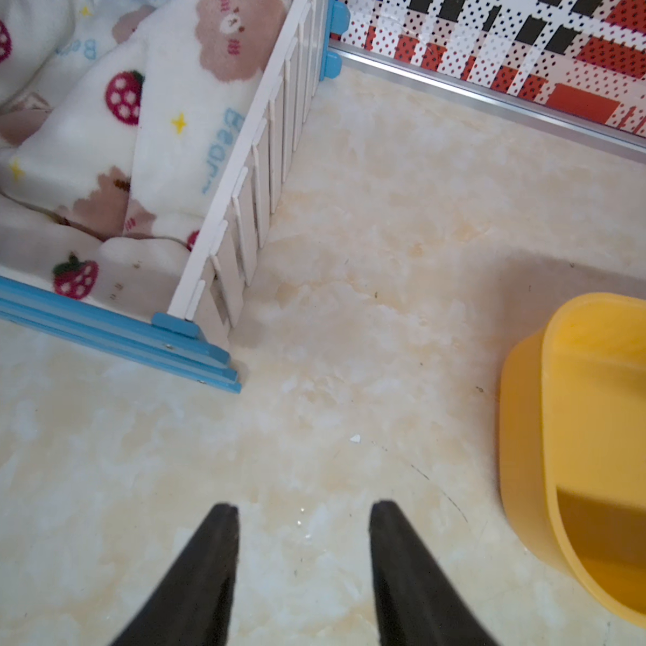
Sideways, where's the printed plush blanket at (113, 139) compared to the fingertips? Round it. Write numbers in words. twelve centimetres to the left
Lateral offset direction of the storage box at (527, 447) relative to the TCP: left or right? right
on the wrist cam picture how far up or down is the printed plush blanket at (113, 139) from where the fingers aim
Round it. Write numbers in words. eight centimetres up
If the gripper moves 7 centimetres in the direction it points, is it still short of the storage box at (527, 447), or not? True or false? true
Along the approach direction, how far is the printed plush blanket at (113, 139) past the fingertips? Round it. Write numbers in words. twenty centimetres
